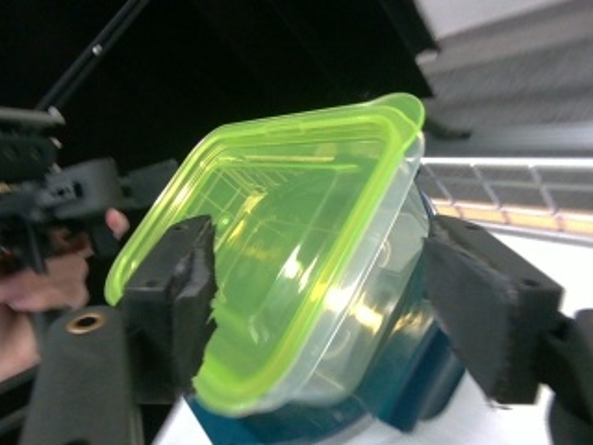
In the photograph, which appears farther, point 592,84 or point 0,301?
point 592,84

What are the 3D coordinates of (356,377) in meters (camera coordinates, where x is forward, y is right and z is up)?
(0.145, 0.022, -0.056)

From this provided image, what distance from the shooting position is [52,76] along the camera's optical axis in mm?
960

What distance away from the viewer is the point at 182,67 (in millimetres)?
1166

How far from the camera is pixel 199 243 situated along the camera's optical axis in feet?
0.296

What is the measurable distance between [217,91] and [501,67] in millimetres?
1014

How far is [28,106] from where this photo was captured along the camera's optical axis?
3.092ft

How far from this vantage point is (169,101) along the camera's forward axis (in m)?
1.154

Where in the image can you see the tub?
(302, 251)

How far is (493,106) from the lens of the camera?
1.381 meters

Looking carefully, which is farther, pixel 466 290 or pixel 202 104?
pixel 202 104

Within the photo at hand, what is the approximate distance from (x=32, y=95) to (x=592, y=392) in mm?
1161

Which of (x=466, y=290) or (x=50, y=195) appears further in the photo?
(x=50, y=195)

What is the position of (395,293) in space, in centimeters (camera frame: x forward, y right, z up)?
(15.2, 3.7, -2.7)

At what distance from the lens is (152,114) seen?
1131 mm

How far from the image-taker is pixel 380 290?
0.150m

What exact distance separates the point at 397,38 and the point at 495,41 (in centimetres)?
50.5

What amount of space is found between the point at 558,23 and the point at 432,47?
48.0cm
